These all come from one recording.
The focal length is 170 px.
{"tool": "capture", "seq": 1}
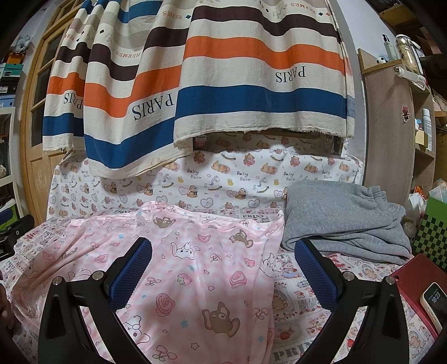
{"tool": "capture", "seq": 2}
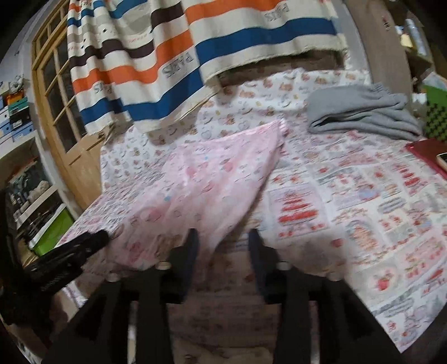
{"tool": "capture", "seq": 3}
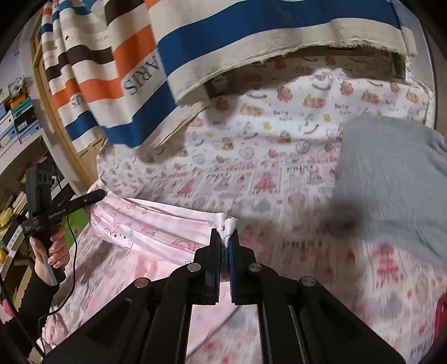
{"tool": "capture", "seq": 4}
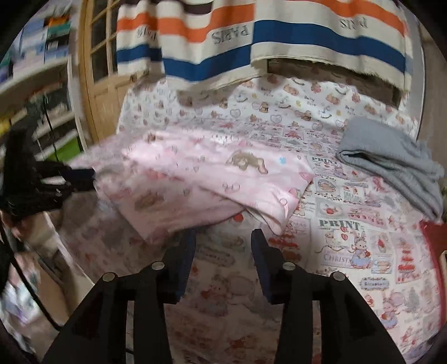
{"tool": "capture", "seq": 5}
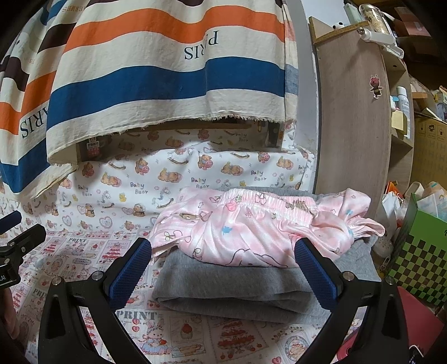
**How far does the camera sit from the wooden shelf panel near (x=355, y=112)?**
about 10.0 in

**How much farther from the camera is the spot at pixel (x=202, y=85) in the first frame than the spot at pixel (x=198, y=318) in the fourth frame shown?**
8.1 in

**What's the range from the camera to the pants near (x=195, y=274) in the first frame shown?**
about 8.0 in

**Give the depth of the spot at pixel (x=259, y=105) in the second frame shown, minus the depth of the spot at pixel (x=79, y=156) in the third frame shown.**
-18.3 in

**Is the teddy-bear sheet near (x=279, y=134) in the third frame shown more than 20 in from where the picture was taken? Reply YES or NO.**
NO

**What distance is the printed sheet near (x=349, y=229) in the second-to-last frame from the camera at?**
about 5.7 in

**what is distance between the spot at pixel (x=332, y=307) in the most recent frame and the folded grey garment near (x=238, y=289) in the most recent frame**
about 3.8 in

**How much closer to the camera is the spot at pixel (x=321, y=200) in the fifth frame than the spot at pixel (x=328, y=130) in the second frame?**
3.4 in

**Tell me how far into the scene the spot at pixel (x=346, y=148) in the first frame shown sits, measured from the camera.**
about 20.7 in

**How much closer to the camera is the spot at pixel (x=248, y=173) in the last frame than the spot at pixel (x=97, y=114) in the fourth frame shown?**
23.2 in

